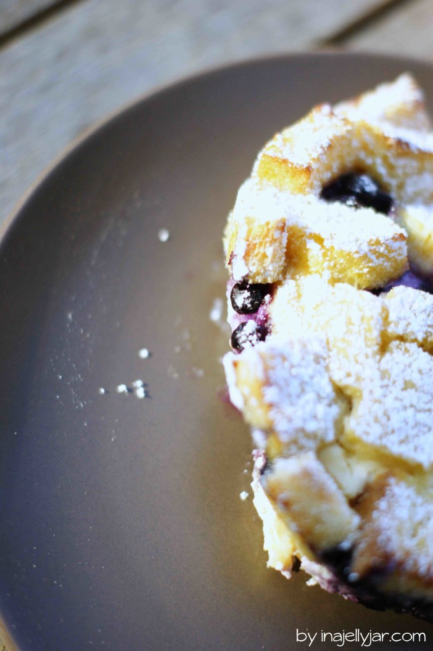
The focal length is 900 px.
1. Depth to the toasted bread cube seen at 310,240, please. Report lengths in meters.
0.249 m
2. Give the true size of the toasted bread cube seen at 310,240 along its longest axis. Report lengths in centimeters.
5.0 cm
